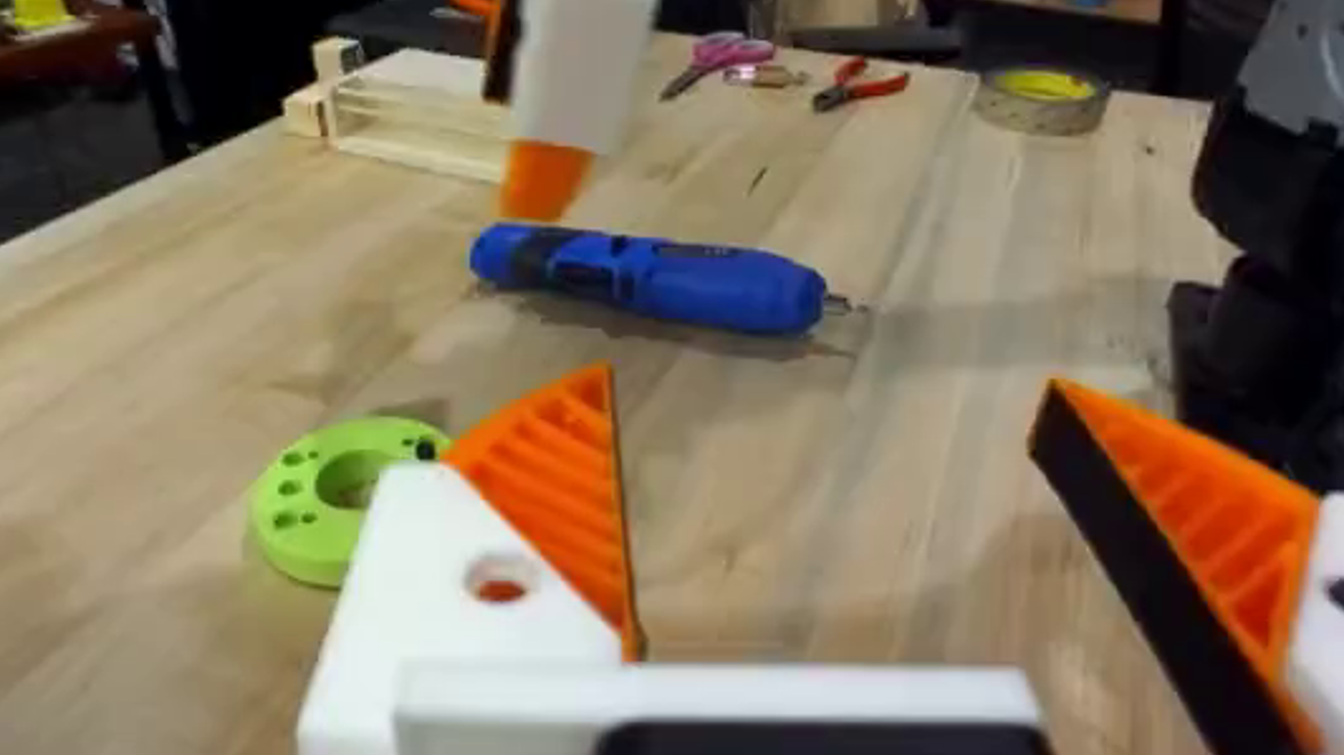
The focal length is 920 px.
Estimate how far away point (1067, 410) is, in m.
0.18
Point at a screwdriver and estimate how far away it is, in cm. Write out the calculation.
Location: (731, 289)
Edge pixels: (473, 252), (849, 305)
Size in pixels = sqrt((849 - 473)^2 + (305 - 252)^2) = 380 px
Physical size ≈ 22.3 cm
Distance = focal length * physical size / size in pixels = 920 * 22.3 / 380 = 54.0 cm
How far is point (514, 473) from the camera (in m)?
0.17
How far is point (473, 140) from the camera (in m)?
0.70
